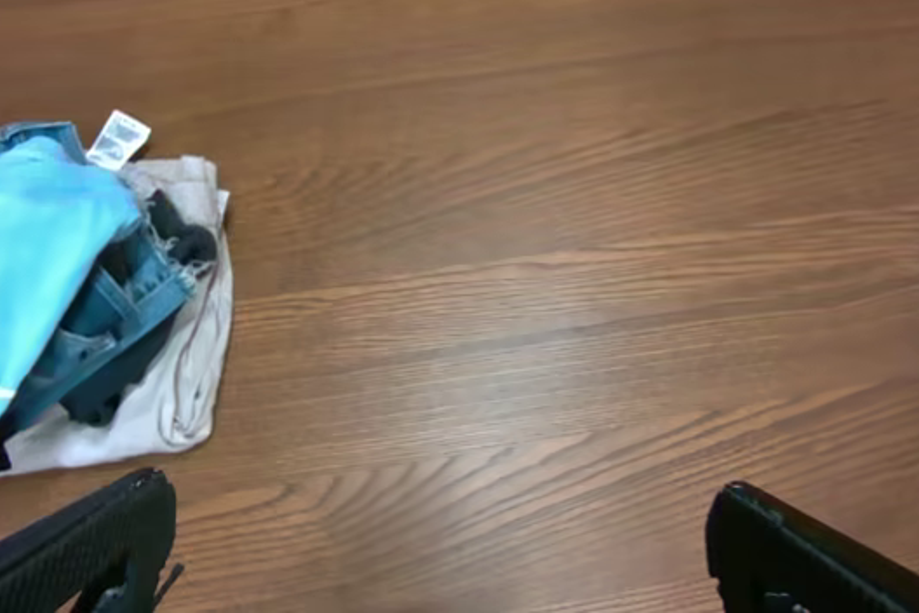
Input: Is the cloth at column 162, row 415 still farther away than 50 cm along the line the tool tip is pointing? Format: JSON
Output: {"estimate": false}
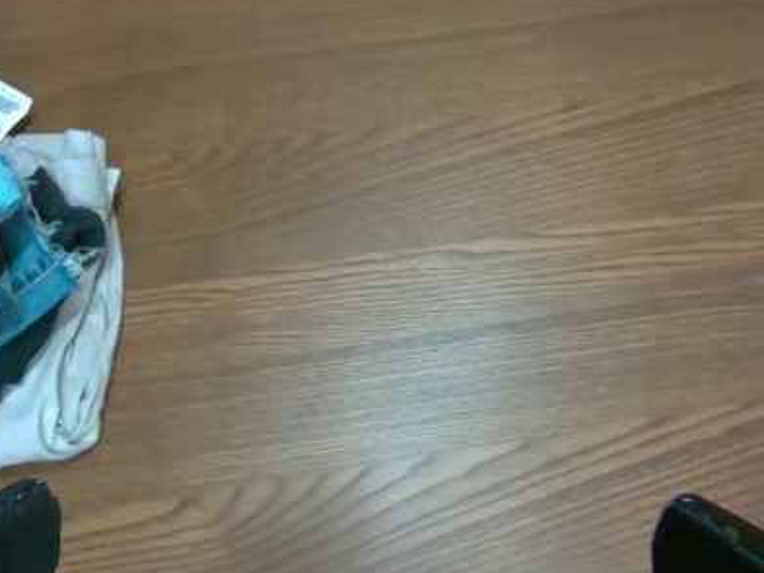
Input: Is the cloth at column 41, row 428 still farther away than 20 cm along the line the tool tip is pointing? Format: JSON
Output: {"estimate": true}
